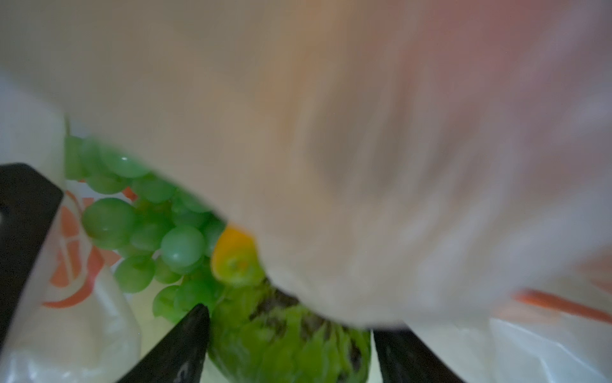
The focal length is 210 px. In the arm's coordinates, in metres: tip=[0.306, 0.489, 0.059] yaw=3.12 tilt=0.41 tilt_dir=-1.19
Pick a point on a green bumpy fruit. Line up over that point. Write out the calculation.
Green bumpy fruit: pixel (284, 341)
Where the gripper would land: (290, 314)
Offset right in the image ≈ 0.001 m
Offset up in the image ≈ 0.003 m
Image right, in the arm's axes = (cos(yaw), sin(yaw)) = (cos(3.12), sin(3.12)) = (-1.000, 0.022)
Image up, in the arm's axes = (-sin(yaw), cos(yaw)) = (-0.022, -1.000)
Move = offset right × image right + offset up × image up = 0.001 × (-1.000, 0.022) + 0.003 × (-0.022, -1.000) = (-0.001, -0.003) m
Goal = tip + move = (0.306, 0.489) + (-0.001, -0.003) = (0.305, 0.486) m
Length of the move = √((-0.001)² + (-0.003)²) = 0.003 m
Already lined up (within 0.02 m)? 0.003 < 0.02, so yes
